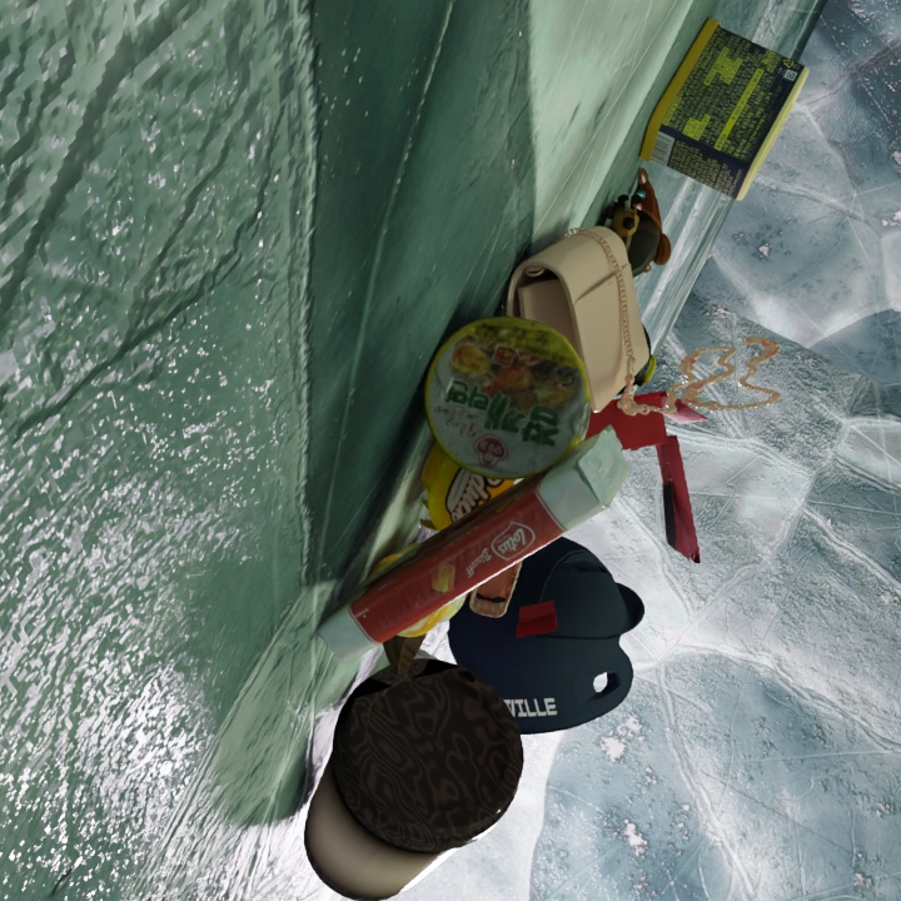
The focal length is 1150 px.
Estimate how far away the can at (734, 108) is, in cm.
106.6
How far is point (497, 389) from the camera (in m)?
0.681
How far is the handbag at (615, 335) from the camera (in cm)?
84.0
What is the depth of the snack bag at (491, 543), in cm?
74.1
